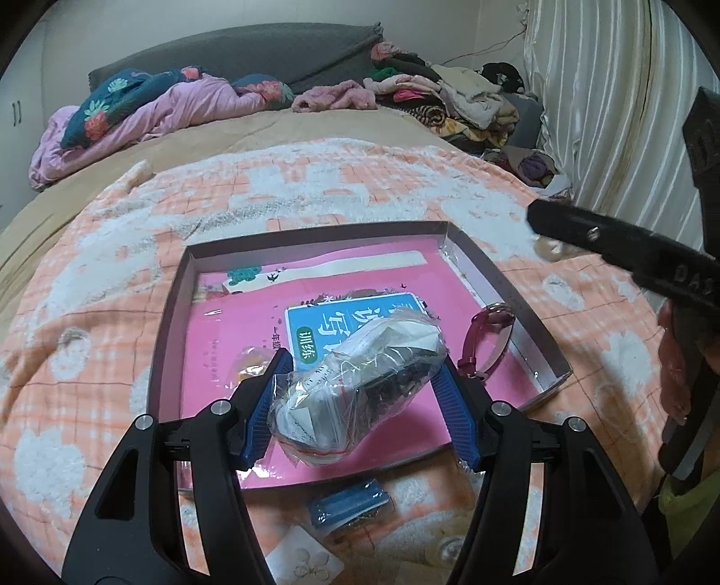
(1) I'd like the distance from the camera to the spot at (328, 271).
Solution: 28.4 centimeters.
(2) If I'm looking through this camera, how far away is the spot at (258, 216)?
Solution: 35.6 centimeters.
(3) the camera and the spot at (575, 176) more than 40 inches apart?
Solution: Yes.
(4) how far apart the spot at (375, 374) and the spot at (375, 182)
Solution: 44.1 centimeters.
